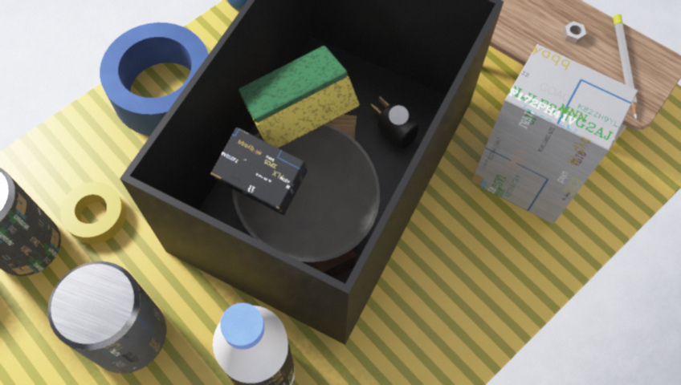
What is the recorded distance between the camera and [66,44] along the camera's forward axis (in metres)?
1.945

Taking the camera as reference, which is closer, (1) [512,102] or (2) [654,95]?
(1) [512,102]

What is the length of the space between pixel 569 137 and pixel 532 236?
157 millimetres

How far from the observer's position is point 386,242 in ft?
2.010

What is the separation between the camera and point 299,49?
2.613ft

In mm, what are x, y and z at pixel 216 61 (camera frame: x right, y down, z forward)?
(-106, -112, 613)

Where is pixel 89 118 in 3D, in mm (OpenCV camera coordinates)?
(-271, -80, 775)

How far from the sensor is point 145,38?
2.495ft

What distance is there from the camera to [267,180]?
592 millimetres

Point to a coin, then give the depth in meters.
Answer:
(398, 115), 0.730 meters

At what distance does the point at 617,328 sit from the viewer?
1.636m

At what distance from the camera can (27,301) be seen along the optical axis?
2.266ft

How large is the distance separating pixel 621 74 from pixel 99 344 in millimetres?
552

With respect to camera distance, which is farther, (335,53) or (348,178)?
(335,53)

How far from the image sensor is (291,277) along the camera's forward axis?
56.1 centimetres

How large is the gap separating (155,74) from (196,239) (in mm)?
272

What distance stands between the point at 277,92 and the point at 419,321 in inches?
10.04

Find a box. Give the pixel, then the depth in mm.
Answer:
(552, 133), 603 mm

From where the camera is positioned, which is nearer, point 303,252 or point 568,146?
point 568,146
